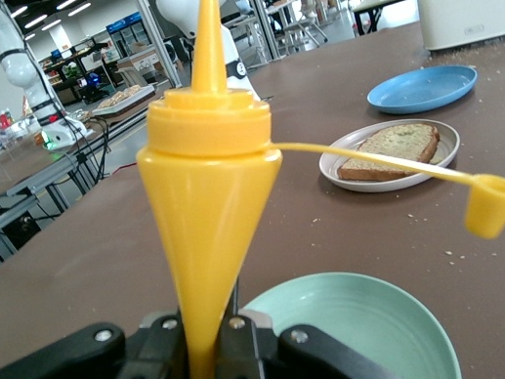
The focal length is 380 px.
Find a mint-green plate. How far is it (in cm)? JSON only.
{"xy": [364, 334], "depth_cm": 32.3}
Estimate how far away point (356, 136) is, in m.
0.644
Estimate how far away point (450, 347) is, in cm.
26.4
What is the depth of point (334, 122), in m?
0.795
